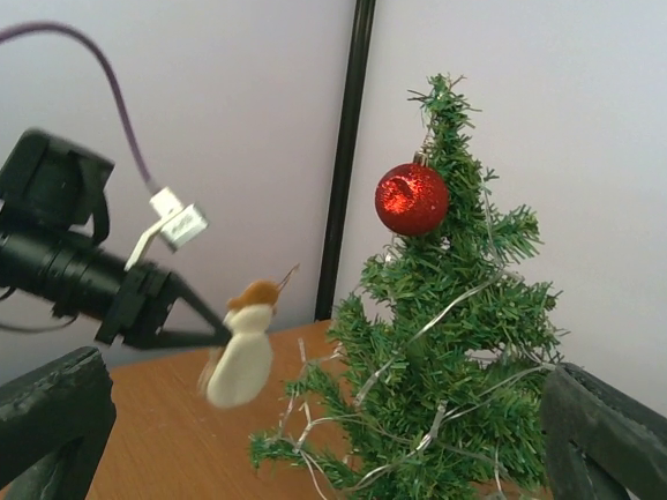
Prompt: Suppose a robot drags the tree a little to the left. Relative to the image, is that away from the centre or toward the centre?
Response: Toward the centre.

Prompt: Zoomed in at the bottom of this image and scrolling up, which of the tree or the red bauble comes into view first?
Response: The tree.

